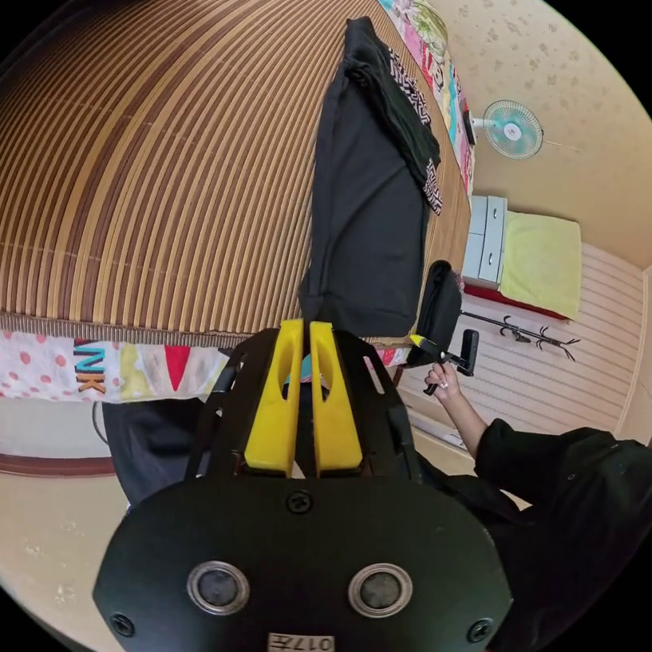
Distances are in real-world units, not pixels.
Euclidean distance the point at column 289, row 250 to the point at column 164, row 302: 139 mm
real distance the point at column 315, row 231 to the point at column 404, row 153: 347 mm
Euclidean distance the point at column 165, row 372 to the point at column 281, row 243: 172 mm
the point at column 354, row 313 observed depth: 364 mm
